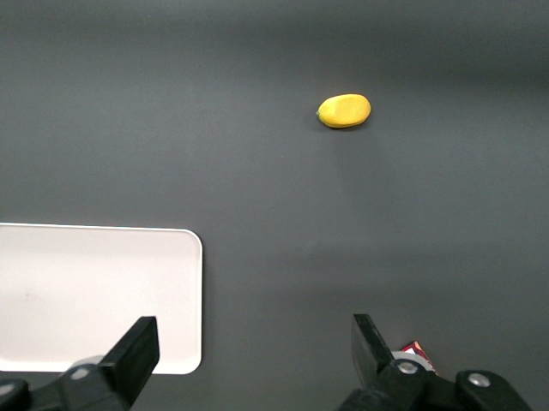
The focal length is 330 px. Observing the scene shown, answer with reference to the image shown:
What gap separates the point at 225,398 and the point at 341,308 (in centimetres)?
27.1

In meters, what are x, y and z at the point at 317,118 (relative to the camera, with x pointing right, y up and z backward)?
(0.069, 0.154, -0.559)

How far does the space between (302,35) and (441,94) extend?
254 mm

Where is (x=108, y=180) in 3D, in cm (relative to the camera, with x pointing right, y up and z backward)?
(-28.5, 5.1, -56.1)

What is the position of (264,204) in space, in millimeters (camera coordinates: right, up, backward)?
(-21, 10, -571)

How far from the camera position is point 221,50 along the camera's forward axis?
54.5 cm

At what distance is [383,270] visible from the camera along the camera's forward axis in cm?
58.7

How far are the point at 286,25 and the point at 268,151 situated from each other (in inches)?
8.17

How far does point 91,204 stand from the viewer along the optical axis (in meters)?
0.565

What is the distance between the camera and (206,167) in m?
0.562

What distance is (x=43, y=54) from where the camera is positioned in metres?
0.540

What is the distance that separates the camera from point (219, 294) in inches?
23.03

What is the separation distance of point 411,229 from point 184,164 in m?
0.407

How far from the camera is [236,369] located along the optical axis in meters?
0.600

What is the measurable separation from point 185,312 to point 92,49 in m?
0.468

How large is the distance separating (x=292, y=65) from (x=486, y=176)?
1.267 ft

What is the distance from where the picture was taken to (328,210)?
57.4 cm

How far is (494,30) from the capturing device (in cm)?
55.2
